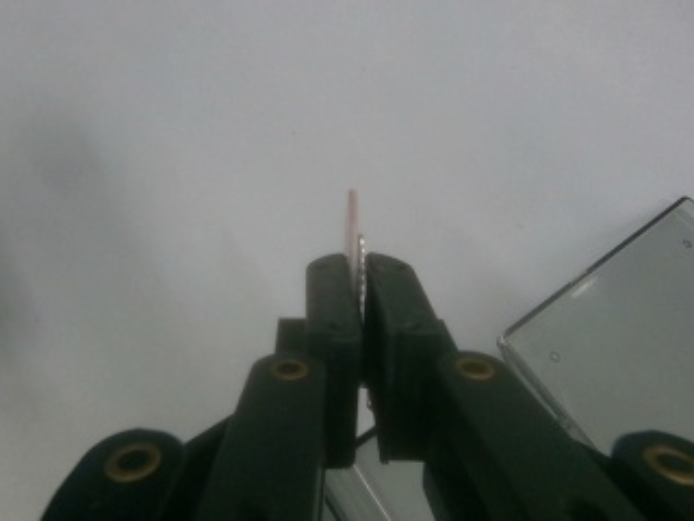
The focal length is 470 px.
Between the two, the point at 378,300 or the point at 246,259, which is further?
the point at 246,259

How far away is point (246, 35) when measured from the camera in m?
0.254

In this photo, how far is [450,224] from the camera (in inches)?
8.38

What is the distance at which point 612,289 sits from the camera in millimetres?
197

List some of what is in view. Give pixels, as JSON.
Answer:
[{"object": "thin flat strip", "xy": [352, 222]}]

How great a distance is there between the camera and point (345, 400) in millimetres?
76

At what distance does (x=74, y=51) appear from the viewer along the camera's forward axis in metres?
0.251

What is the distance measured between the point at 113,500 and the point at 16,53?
0.296 m

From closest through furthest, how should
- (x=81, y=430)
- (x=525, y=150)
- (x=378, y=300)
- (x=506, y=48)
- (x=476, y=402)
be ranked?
(x=476, y=402)
(x=378, y=300)
(x=81, y=430)
(x=525, y=150)
(x=506, y=48)

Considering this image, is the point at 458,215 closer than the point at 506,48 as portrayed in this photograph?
Yes

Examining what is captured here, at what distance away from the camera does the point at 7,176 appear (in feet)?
0.731

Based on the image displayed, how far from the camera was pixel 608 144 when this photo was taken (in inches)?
8.91

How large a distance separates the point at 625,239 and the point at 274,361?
189mm

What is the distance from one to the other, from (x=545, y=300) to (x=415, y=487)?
0.299ft

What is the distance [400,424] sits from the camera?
0.075 metres

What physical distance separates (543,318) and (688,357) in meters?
0.053

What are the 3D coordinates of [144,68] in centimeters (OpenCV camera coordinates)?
(-11.0, -10.4, 24.7)

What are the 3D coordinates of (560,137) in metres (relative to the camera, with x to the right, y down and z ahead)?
(0.100, -0.058, 0.228)
